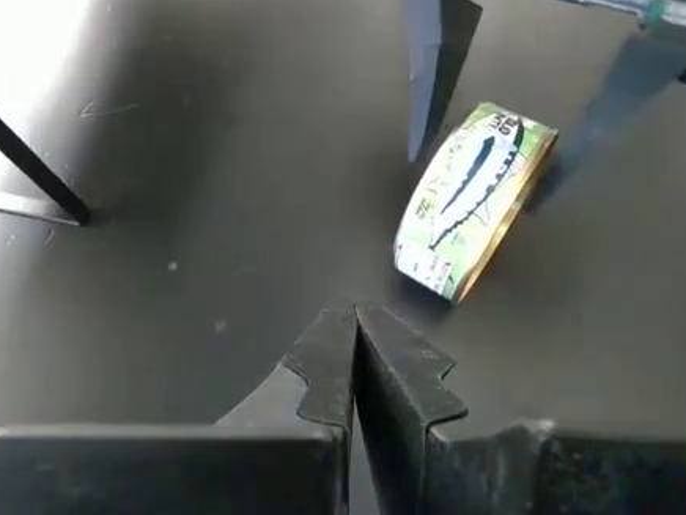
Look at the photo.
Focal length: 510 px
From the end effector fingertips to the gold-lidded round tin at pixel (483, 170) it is 0.111 m.
